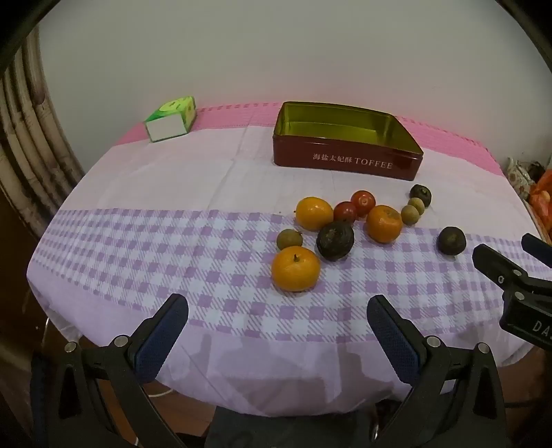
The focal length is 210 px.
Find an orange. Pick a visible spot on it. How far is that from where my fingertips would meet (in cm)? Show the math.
Where the fingertips would meet: at (276, 287), depth: about 13.1 cm
Orange: at (296, 266), depth: about 16.8 cm
Ahead = object depth - fingertip depth = 16.8 - 13.1 = 3.7 cm
Right of the fingertips: about 1.6 cm
Down from the fingertips: about -0.7 cm
Straight-line distance = sqrt(ahead^2 + right^2 + down^2) = sqrt(3.7^2 + 1.6^2 + (-0.7)^2) = 4.1 cm
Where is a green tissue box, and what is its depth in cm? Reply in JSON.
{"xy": [173, 119], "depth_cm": 37.1}
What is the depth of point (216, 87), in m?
0.463
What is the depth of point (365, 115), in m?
0.365
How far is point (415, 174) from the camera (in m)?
0.273
